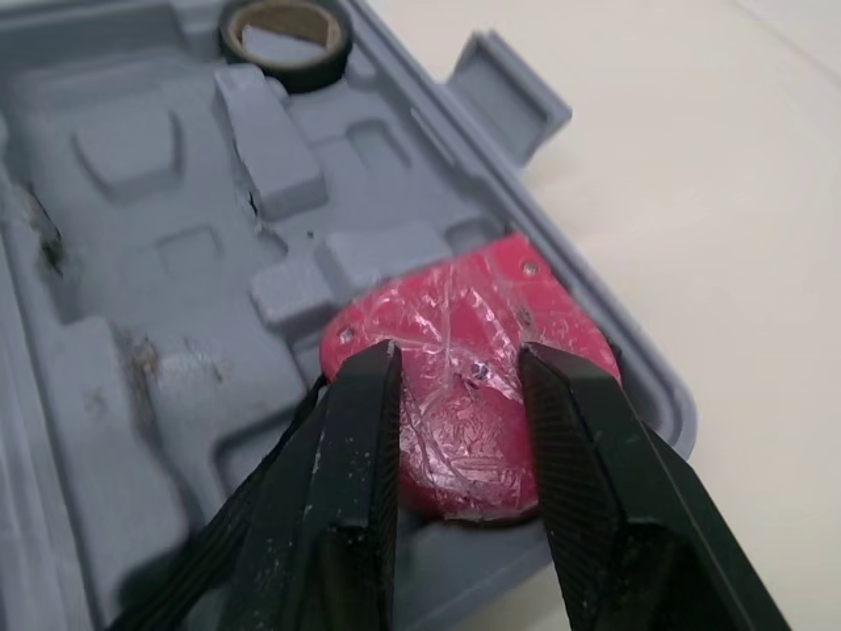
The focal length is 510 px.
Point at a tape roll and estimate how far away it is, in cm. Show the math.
Pixel: (319, 23)
Edge pixels: (222, 46), (351, 46)
Span in the image = 351 - 222 = 129 px
Actual span ~ 4.0 cm
Distance from the camera = focal length * actual span / span in the image = 510 * 4.0 / 129 = 15.8 cm
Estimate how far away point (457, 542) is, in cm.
9.3
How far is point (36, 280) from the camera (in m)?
0.113
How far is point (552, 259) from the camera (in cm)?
12.7
